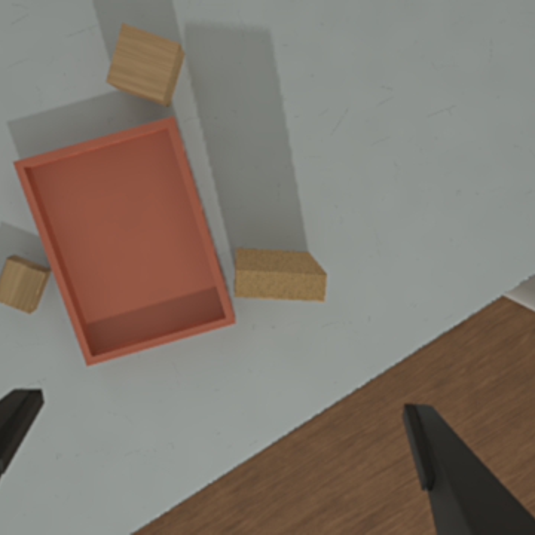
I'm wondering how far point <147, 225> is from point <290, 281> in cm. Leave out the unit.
17.3
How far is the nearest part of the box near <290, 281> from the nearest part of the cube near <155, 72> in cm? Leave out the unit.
14.4
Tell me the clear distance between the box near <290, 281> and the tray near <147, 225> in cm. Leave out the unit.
1.2
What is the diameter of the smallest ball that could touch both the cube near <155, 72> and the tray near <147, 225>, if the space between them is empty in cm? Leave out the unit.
1.1
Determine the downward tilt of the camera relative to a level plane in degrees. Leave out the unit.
79
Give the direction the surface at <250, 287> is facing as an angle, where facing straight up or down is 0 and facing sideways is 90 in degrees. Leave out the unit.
0
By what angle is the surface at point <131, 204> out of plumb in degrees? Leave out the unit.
90
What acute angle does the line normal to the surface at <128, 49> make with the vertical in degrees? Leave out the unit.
0
